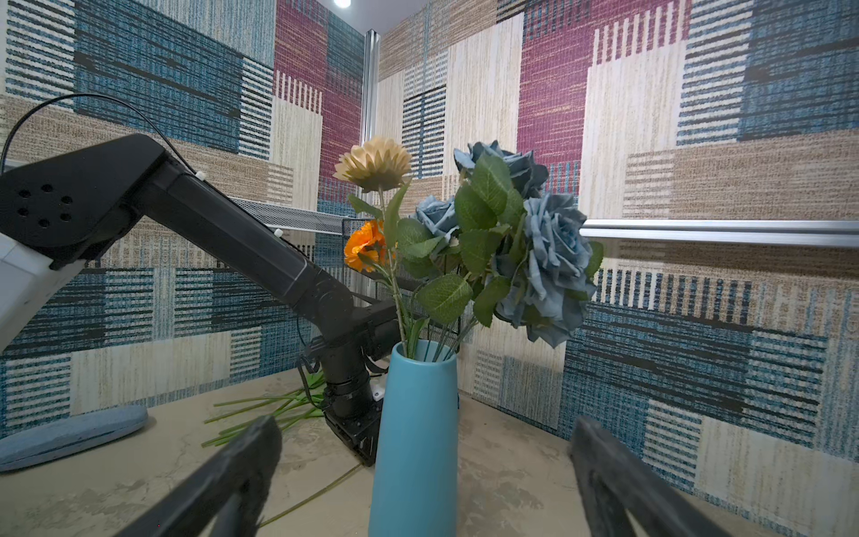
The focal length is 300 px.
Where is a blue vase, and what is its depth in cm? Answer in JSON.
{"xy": [413, 509], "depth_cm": 29.6}
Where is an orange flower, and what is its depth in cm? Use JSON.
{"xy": [365, 243], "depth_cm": 37.6}
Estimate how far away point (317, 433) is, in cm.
53.7
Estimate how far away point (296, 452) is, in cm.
48.5
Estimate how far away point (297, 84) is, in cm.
81.0
